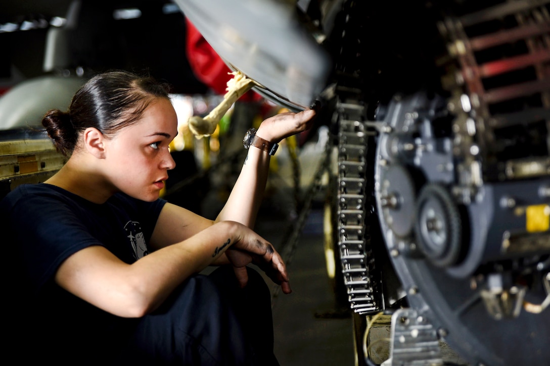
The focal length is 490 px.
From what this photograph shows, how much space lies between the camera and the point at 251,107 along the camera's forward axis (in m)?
4.39

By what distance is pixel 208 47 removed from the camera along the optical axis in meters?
2.69

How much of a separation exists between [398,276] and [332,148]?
638 millimetres

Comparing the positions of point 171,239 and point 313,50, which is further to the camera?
point 171,239

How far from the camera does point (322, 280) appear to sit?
2.23 metres

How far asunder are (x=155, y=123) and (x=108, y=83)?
115 mm

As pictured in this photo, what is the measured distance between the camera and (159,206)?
40.5 inches

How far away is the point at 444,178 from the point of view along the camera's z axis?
0.59 m

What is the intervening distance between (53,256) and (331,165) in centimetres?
148

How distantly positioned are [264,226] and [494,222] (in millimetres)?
3022

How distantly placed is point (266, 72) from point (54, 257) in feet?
1.30

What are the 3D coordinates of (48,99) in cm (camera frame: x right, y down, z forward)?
(-94, -35, 204)

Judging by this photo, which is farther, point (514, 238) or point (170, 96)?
point (170, 96)

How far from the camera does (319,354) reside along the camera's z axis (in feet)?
4.69

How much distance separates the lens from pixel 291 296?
2021 mm

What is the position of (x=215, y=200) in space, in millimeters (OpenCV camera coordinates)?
(-599, 173, 4938)

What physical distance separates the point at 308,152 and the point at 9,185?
7585mm

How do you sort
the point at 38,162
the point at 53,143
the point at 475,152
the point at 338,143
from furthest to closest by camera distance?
1. the point at 38,162
2. the point at 53,143
3. the point at 338,143
4. the point at 475,152

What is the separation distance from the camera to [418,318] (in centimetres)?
67

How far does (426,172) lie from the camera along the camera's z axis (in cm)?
62

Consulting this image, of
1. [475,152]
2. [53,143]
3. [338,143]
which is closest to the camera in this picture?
[475,152]

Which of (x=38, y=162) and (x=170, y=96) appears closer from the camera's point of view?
(x=170, y=96)

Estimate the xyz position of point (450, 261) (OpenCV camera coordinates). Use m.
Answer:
(0.20, 0.09, 0.56)
